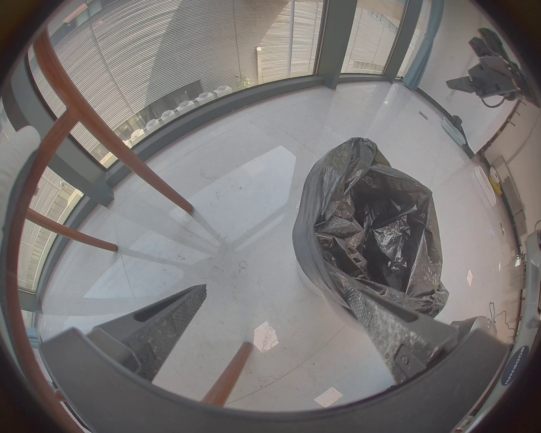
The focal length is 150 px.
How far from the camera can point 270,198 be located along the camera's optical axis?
0.441 metres

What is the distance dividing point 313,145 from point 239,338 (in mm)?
680

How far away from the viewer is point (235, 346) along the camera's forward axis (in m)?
0.290

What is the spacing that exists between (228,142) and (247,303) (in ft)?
1.848

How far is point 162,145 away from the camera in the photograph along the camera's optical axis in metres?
0.511

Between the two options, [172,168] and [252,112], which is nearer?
[172,168]

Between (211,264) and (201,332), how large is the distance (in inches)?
7.38

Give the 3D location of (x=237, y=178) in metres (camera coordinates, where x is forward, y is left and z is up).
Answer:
(0.469, 0.106, 0.129)

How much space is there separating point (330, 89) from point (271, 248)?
44.47 inches

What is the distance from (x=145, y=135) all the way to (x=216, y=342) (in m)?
0.830

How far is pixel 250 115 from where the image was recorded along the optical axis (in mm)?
607

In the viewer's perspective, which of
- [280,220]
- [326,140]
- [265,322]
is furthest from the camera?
[326,140]

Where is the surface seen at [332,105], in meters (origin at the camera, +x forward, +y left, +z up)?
(0.673, -0.353, 0.634)

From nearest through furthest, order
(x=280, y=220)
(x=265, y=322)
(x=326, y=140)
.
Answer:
(x=265, y=322) < (x=280, y=220) < (x=326, y=140)

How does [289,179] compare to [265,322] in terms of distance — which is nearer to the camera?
[265,322]

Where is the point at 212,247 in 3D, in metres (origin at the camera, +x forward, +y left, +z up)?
(0.385, 0.160, -0.084)

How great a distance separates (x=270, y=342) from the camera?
295 mm

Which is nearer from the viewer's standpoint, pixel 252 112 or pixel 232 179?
pixel 232 179

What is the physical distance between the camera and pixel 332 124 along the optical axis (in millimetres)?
598

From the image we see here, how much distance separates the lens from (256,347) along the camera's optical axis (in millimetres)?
290

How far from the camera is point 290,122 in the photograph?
58.9 centimetres

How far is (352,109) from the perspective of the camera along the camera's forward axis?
676 mm

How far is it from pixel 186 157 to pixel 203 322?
0.569 metres
